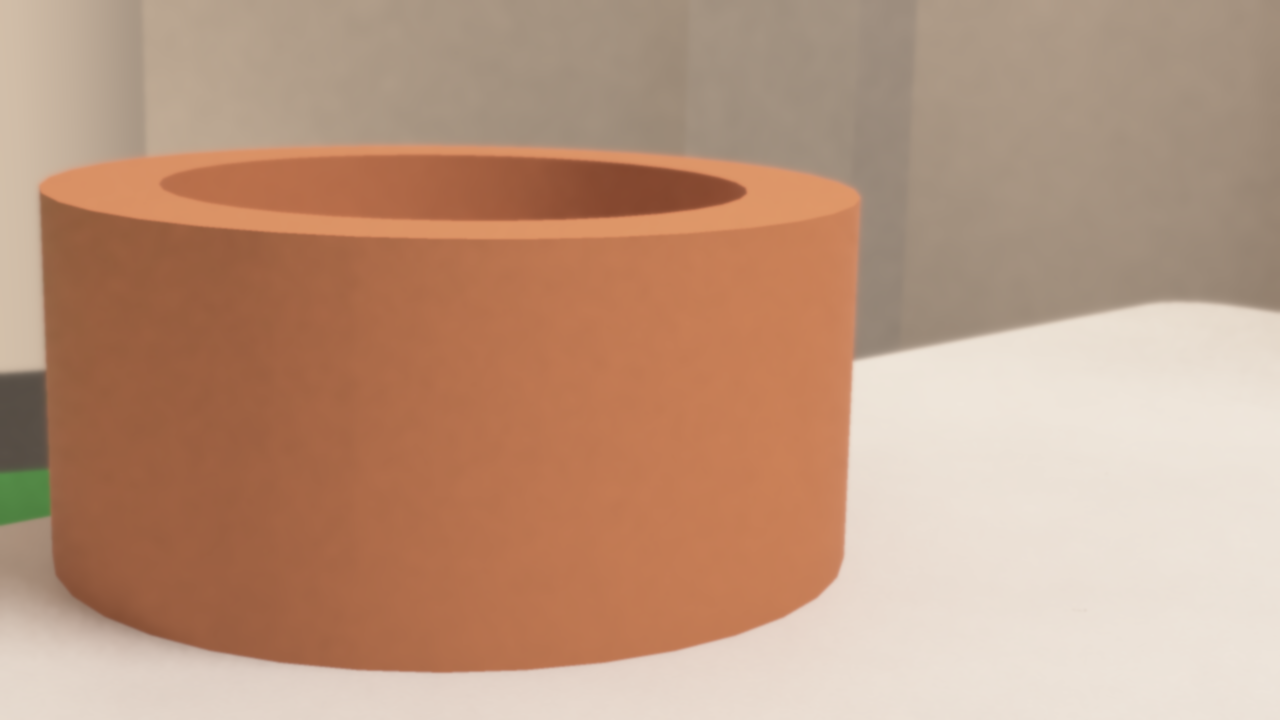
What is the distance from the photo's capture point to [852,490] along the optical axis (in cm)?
29.6

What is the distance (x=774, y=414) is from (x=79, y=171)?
0.329ft

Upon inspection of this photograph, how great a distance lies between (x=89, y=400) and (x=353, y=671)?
0.149 feet

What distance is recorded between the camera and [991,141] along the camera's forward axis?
147.23 inches

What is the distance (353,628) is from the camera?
0.706 ft

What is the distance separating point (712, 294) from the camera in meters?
0.22

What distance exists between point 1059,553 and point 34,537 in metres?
0.14

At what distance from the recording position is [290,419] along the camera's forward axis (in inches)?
8.35

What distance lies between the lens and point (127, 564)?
8.93 inches

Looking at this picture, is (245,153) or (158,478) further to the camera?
(245,153)

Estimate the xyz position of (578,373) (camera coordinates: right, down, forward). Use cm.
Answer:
(-0.7, 0.1, 21.2)

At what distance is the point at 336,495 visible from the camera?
0.698 ft

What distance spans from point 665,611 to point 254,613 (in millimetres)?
46

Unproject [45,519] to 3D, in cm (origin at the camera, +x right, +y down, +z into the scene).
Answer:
(-8.2, 2.2, 27.1)

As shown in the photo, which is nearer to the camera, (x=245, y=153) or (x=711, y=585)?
(x=711, y=585)

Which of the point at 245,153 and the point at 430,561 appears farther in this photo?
the point at 245,153

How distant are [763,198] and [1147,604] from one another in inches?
2.75

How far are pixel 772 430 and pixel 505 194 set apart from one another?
0.270 feet

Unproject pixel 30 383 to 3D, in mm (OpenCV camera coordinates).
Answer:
(-1373, 53, 4435)

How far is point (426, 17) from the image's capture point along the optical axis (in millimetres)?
4682

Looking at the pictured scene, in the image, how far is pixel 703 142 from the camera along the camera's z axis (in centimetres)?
334.0
